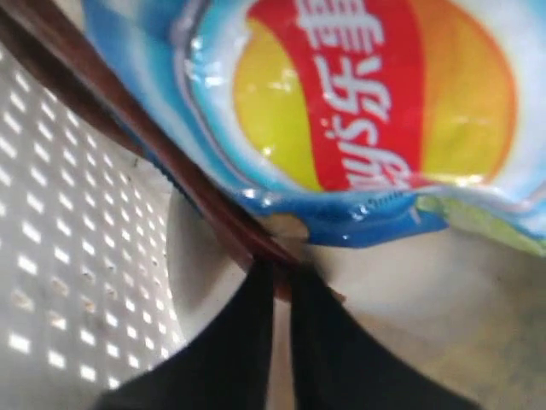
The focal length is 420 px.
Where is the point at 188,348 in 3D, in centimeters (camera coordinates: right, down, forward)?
(-1.4, 2.7, 7.3)

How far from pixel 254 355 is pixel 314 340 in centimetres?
1.3

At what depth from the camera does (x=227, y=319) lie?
84mm

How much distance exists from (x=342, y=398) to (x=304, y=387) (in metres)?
0.025

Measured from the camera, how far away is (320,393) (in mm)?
58

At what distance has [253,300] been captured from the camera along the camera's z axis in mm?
93

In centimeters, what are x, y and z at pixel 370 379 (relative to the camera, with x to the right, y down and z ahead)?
(1.5, 2.8, 6.3)

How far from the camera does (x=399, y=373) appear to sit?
0.215 ft

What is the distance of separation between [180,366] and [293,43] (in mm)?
51

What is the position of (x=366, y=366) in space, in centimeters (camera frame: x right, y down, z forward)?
(1.5, 2.8, 6.8)

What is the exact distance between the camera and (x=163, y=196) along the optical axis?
0.560ft

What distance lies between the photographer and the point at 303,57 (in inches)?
2.37

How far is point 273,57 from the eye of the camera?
6.1cm

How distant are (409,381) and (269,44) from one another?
2.09 inches

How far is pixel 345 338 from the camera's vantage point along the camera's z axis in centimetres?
7.8

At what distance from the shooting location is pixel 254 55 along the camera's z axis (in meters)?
0.061
